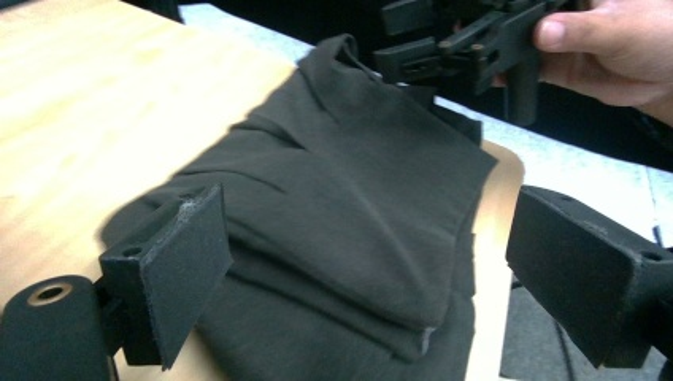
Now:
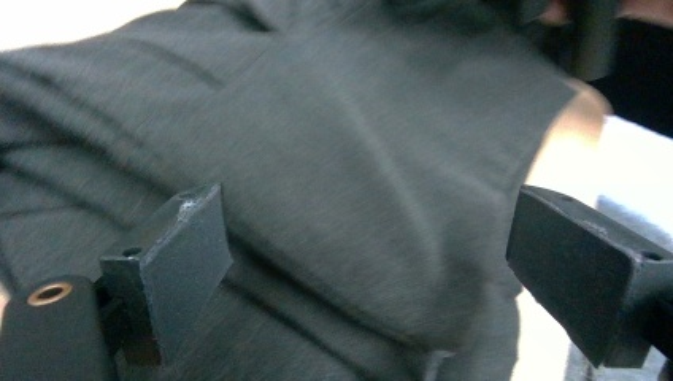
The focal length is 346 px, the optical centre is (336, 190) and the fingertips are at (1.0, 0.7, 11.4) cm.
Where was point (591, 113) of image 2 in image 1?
[511, 170]
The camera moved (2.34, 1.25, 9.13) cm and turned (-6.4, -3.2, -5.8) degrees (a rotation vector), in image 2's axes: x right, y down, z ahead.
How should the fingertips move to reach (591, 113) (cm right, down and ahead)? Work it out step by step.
Same point in image 1: (511, 170)
Lens distortion: small
Corrected for the turn = (511, 170) rotated by (6.4, 3.2, 5.8) degrees = (541, 149)
Parallax in x = 541 - 591 = -50 px
Pixels from centre = 541 - 336 = 205 px
Depth = (focal length × move right - pixels from centre × move ahead) / parallax = (346 × 2.34 - 205 × 9.13) / (-50) = (809.64 - 1871.65) / (-50) = -1062.01 / (-50) = 21.2 cm
Right of the camera ≈ 15.8 cm
Down from the camera ≈ -4.8 cm
From the fingertips = (right, down, depth) - fingertips = (15.8, -4.8, 21.2) - (1.0, 0.7, 11.4) = (14.8, -5.5, 9.8) cm
Would the fingertips close on that exact spot? no
